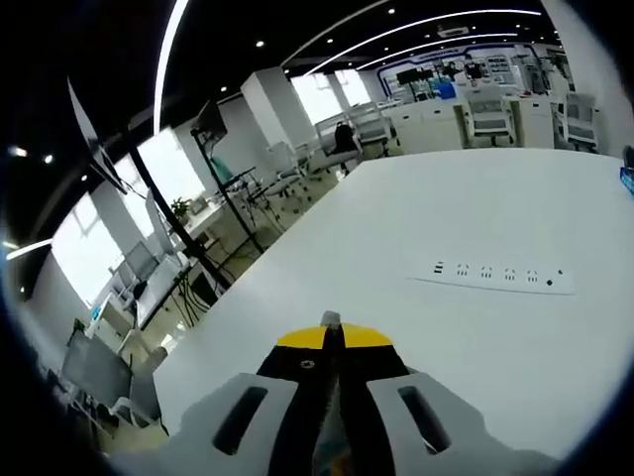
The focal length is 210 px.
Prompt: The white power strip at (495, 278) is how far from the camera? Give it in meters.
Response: 0.24m

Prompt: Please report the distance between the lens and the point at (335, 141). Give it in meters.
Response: 2.66m

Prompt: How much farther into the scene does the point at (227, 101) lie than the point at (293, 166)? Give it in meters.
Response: 0.77m

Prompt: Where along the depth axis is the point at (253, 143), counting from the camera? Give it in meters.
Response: 4.43m

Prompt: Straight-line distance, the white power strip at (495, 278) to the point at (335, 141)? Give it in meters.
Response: 2.74m

